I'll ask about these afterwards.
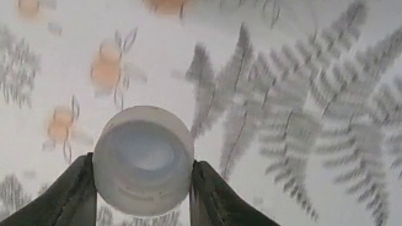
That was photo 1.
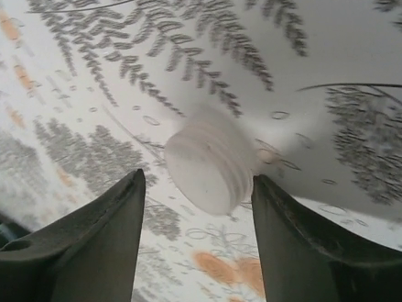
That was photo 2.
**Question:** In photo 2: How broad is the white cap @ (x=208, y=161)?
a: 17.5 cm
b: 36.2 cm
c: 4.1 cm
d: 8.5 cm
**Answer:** c

